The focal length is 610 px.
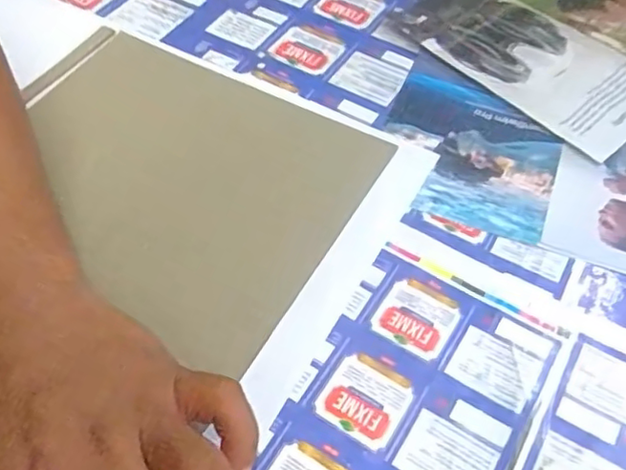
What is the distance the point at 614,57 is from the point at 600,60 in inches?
0.40

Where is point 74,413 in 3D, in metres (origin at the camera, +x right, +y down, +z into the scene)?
(-0.086, 0.064, 0.219)

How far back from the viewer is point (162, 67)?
415 millimetres

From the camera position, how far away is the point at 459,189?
0.344 m

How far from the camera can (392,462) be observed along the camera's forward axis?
25.5 centimetres

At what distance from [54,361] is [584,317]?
0.784ft

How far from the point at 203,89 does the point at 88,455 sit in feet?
0.853

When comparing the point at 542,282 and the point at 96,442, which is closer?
the point at 96,442

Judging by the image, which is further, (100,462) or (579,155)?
(579,155)

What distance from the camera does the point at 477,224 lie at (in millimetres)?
329

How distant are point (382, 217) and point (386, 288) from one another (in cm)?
4.0

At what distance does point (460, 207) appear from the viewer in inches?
13.22

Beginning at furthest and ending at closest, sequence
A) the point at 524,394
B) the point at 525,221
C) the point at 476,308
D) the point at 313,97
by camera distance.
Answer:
the point at 313,97, the point at 525,221, the point at 476,308, the point at 524,394

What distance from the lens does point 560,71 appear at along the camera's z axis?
40.0 cm

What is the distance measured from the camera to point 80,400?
0.734 feet

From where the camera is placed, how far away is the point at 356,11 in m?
0.439

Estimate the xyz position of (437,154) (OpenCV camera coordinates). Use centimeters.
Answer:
(7.3, -4.7, 35.7)

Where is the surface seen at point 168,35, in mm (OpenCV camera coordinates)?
(-99, -137, 419)

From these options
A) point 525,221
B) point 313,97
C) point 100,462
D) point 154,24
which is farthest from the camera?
point 154,24

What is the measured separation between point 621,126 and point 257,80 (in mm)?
226

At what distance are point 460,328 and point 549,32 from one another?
244mm

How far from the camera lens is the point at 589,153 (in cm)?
36.0

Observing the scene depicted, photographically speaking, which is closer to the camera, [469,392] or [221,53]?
[469,392]
